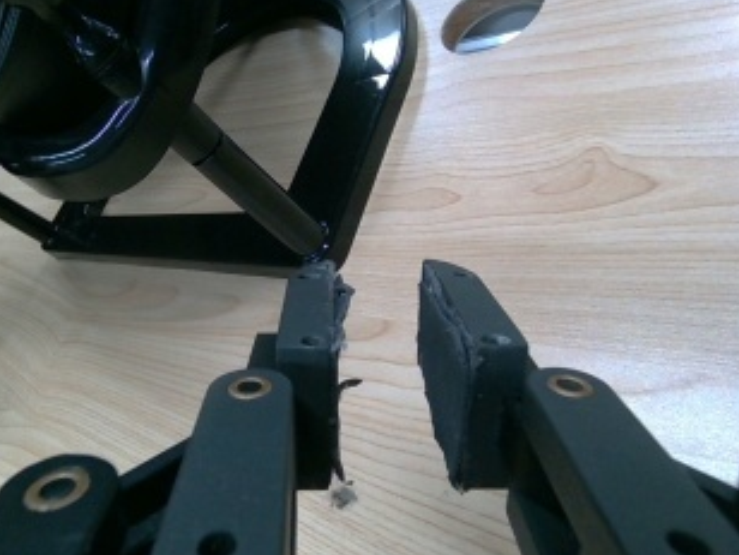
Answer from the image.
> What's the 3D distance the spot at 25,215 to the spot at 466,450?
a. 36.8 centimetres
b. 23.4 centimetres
a
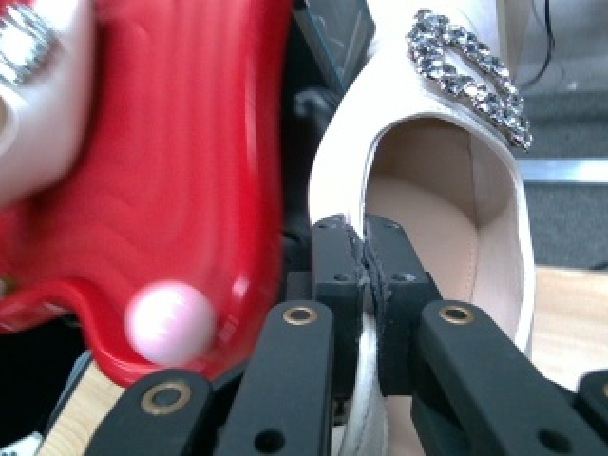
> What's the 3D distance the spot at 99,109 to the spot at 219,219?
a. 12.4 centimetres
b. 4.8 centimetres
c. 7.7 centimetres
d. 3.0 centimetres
a
